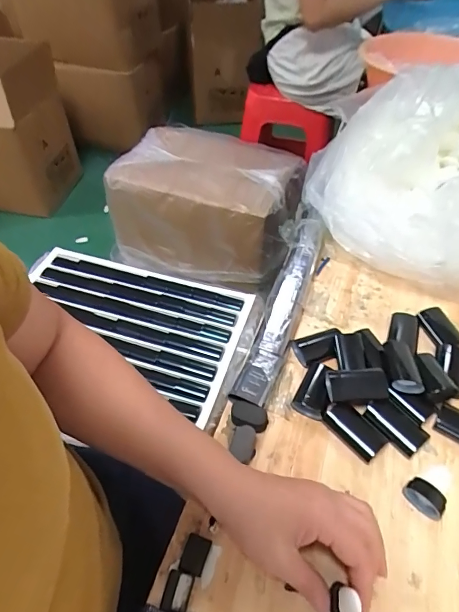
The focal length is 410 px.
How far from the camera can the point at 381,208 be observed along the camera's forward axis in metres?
0.50

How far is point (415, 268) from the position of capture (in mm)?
491

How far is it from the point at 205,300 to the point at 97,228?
1.01m

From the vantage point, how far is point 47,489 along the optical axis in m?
0.21

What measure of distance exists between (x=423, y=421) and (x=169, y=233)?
1.03 metres

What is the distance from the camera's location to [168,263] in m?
1.37

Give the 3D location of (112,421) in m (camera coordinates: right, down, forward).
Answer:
(-0.097, 0.096, 0.339)

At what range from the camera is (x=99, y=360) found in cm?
36.7

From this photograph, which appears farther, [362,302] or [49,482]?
[362,302]

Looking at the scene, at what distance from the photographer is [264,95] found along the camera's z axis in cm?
144.7

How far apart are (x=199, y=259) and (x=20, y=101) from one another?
0.89m

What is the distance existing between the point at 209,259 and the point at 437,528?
1.05 m

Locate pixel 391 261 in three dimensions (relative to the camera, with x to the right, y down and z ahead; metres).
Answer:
(0.200, -0.055, 0.502)

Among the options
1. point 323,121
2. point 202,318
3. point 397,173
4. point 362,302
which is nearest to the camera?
point 362,302

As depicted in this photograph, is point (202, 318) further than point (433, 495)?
Yes

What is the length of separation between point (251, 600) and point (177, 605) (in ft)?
0.20

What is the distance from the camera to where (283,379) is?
444 mm

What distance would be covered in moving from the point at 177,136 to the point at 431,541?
1.39 m

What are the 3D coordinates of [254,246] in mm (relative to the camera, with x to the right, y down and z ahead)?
(76, -178, 1223)

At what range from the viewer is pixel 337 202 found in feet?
1.87

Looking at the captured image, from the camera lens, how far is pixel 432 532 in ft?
1.15

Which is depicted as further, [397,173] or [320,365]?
[397,173]

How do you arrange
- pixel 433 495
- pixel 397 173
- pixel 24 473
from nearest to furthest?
1. pixel 24 473
2. pixel 433 495
3. pixel 397 173
